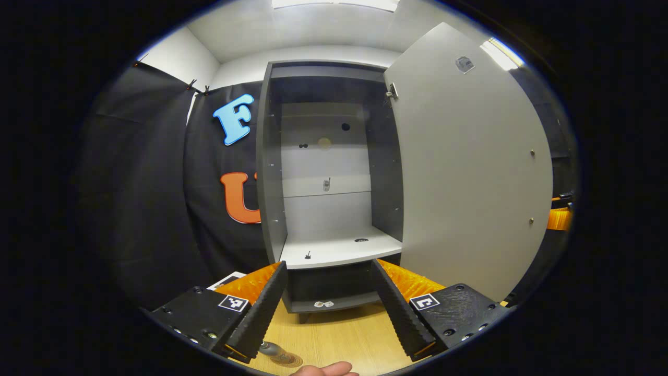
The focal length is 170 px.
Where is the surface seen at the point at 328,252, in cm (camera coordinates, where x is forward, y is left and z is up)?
(42.1, 1.0, -18.9)

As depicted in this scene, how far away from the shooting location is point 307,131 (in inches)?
23.69

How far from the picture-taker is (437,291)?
2.75 inches

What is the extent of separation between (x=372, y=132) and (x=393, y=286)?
1.901 feet

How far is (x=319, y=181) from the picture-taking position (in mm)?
622

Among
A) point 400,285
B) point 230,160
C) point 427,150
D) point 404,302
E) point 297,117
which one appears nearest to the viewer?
point 404,302

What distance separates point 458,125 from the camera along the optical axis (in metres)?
0.204

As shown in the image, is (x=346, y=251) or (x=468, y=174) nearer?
(x=468, y=174)

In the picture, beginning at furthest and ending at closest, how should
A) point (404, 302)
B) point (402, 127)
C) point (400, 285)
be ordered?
point (402, 127)
point (400, 285)
point (404, 302)

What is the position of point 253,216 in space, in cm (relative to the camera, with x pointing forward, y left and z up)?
(72.8, 37.7, -14.4)

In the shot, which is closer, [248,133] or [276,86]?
[276,86]

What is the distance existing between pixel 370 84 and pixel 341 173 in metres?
0.380

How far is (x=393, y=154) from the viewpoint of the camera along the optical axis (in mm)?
446

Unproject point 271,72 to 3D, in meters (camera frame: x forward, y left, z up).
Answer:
(0.320, 0.163, 0.359)

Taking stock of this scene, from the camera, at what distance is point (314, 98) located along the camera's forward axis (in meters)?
0.552

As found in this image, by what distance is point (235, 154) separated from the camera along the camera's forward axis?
2.403 ft

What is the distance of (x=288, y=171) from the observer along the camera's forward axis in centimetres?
60.1

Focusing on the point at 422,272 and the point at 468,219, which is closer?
the point at 468,219

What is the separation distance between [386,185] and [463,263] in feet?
1.168

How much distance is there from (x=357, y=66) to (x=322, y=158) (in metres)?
0.395

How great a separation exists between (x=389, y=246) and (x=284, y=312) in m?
0.484

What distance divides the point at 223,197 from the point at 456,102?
0.943 meters

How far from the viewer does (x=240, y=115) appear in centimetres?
74.1
